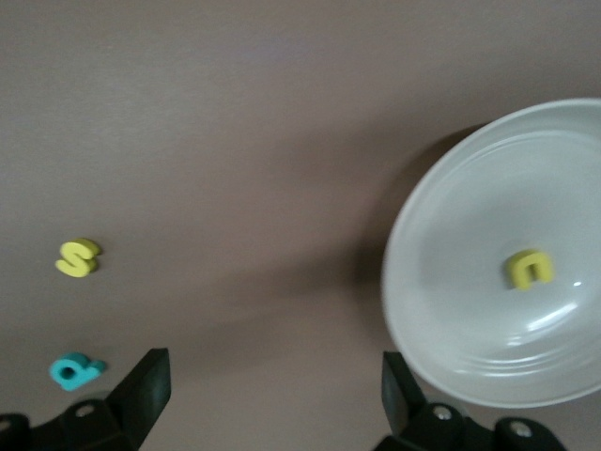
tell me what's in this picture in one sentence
a robot gripper is over a plain greyish-brown surface with a couple of small letter-shaped pieces on the left and a white dish holding another one on the right.
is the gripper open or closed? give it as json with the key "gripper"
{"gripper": "open"}
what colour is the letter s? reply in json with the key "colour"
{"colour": "yellow"}
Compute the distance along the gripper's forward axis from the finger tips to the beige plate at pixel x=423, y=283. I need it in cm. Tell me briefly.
The beige plate at pixel x=423, y=283: 7.4cm.
